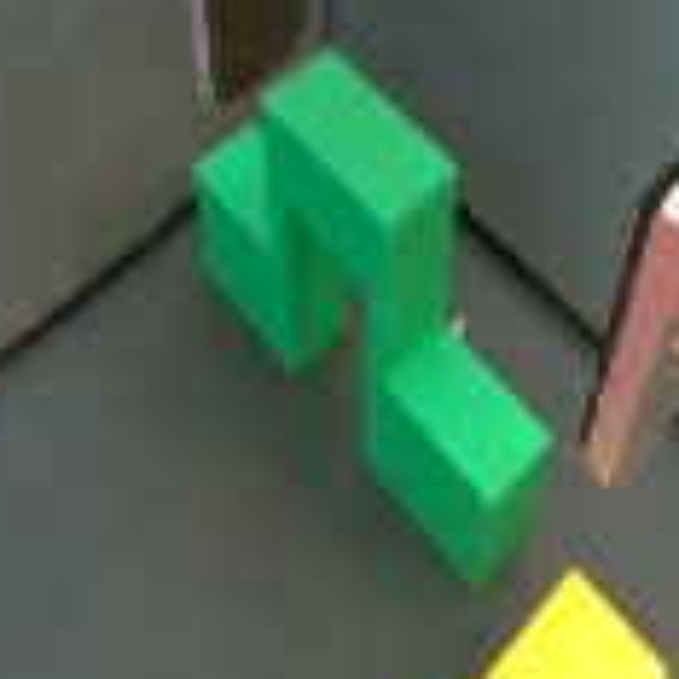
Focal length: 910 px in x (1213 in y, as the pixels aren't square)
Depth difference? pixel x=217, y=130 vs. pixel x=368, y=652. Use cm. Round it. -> roughly 11 cm
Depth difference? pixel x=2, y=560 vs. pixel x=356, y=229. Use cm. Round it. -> roughly 5 cm
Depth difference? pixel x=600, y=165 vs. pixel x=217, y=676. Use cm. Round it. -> roughly 6 cm
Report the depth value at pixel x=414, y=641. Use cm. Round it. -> roughly 31 cm
